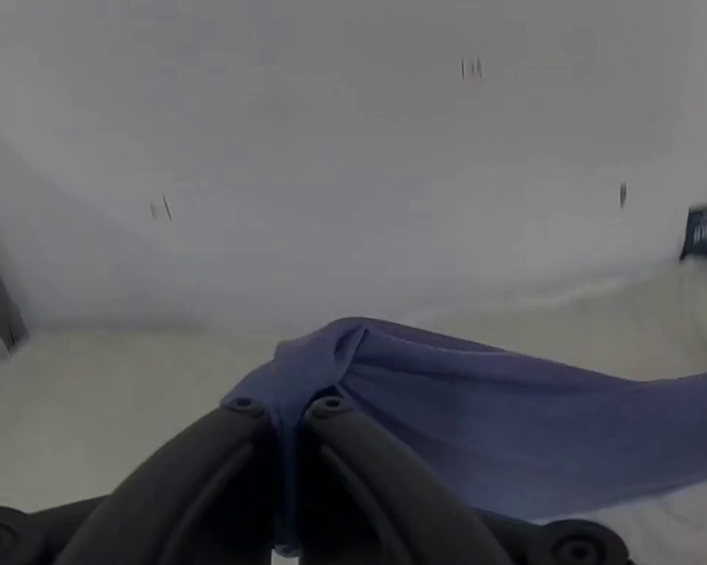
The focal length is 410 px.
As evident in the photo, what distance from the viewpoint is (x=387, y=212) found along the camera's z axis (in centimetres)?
78.0

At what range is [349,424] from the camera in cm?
9.0

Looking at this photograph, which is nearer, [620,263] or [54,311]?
[620,263]

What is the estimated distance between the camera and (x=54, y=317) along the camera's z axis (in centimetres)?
96.4

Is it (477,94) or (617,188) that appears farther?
(617,188)

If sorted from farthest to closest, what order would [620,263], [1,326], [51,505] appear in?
[1,326] → [620,263] → [51,505]

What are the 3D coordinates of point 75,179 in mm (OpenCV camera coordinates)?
(-610, -209, 746)

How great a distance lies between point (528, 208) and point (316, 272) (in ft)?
1.479

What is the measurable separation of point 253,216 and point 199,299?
25.7 centimetres

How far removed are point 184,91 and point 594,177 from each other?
825 millimetres

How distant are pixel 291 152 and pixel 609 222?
69.0 cm

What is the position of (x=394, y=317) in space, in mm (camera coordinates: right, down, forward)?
(87, 76, 879)

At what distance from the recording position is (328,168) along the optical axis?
28.90 inches

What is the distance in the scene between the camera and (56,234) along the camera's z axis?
32.35 inches

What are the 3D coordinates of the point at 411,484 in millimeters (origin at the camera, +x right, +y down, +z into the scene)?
(12, 38, 72)

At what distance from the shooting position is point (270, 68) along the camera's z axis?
63.7 centimetres

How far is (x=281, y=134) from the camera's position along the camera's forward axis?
70.1cm

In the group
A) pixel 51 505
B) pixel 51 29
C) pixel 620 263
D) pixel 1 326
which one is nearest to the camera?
pixel 51 505

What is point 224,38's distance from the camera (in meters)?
0.605

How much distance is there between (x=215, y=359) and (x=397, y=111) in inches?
21.99

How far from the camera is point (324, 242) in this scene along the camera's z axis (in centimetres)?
81.5

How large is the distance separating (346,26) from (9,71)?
2.485 feet
